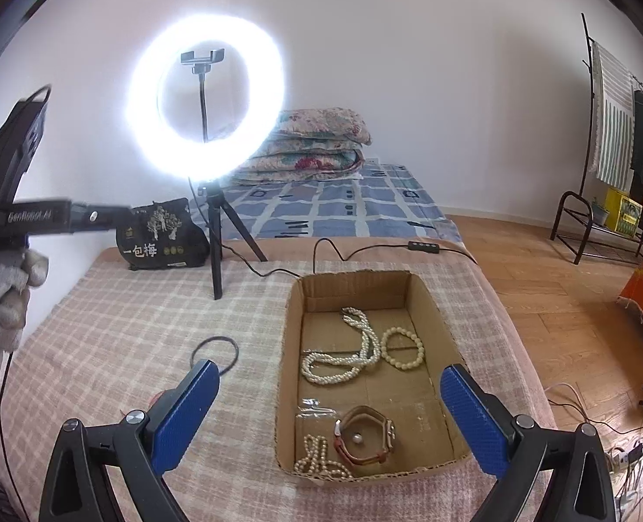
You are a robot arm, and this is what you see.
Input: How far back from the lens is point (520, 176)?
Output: 54.5 in
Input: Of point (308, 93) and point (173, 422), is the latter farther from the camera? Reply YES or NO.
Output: NO
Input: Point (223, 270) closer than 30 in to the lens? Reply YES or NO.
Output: YES
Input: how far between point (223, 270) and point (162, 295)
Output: 5.3 in
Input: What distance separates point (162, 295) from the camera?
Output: 17.7 in
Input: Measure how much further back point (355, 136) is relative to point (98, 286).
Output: 20.0 in
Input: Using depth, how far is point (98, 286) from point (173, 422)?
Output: 25.9 in
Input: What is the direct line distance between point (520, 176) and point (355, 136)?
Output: 49.9 in
